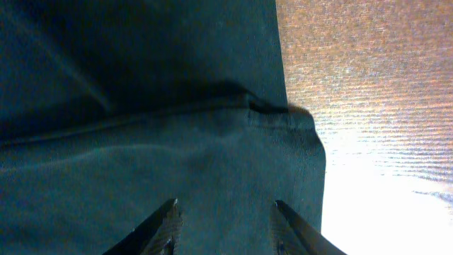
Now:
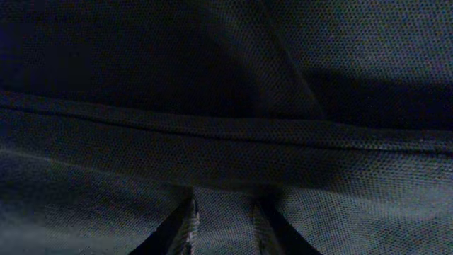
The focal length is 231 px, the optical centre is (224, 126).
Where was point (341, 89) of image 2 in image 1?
[141, 96]
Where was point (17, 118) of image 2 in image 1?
out of view
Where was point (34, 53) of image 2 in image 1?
out of view
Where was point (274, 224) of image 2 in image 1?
on the gripper
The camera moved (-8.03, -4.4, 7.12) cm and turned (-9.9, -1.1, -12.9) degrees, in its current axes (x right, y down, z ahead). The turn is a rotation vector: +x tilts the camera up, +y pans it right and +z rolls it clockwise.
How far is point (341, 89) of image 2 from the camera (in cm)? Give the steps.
In image 1: (141, 96)
Lens distortion: small
Without the rotation = (141, 96) rotated by (9.9, 1.1, 12.9) degrees = (156, 36)
Disparity in x = 156 - 341 = -185 px
Pixels from centre = 156 - 224 = -68 px
Depth = (focal length * move right - pixels from centre * move ahead) / disparity = (231 * (-8.03) - (-68) * 7.12) / (-185) = (-1854.93 - (-484.16)) / (-185) = -1370.77 / (-185) = 7.4 cm
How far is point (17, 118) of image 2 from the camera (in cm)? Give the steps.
In image 1: out of view, so can't triangulate
Estimated depth: about 8.4 cm
